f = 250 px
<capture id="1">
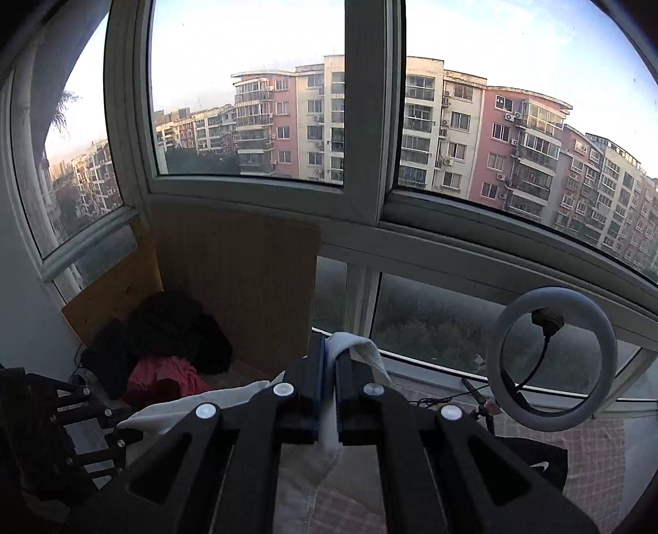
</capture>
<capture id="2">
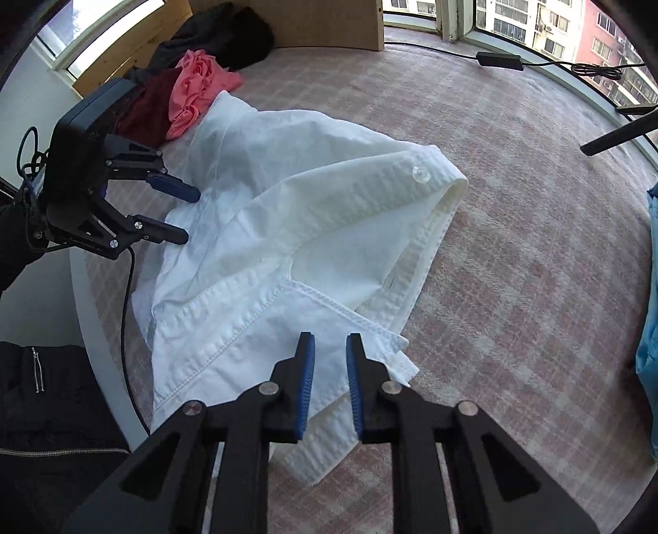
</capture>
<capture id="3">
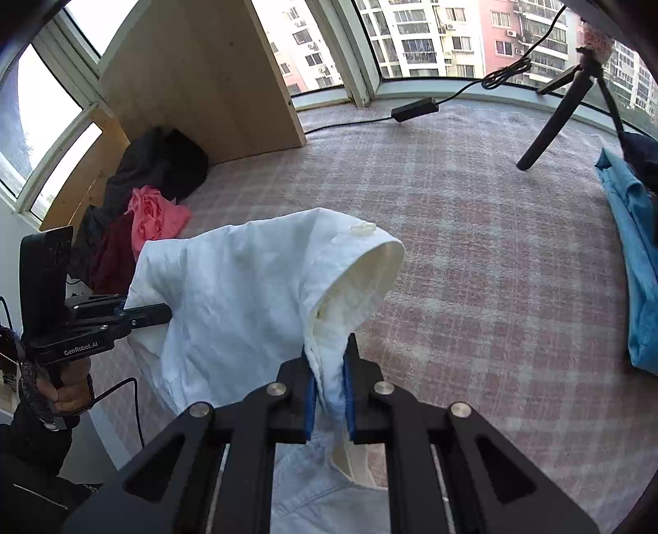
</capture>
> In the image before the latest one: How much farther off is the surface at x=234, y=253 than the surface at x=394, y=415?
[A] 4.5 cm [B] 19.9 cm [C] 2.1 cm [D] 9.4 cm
D
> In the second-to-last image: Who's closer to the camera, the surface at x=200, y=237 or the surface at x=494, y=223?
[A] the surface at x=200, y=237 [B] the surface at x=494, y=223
B
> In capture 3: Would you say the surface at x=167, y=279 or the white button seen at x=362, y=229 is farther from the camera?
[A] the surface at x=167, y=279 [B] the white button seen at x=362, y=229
A
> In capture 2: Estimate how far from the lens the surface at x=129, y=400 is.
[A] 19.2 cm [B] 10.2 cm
A
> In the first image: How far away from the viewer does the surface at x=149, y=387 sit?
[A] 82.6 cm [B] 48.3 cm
B
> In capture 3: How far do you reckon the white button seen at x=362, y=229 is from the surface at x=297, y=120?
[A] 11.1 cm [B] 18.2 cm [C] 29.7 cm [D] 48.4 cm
C
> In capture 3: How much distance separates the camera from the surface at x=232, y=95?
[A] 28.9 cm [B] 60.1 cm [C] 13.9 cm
A
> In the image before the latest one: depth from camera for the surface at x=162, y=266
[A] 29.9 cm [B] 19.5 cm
B
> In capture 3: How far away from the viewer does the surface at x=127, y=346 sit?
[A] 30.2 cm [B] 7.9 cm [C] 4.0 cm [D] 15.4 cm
A
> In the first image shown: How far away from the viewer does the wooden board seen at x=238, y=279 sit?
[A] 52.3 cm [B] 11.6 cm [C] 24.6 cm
A
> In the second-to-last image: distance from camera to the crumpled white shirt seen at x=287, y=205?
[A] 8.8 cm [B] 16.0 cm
B
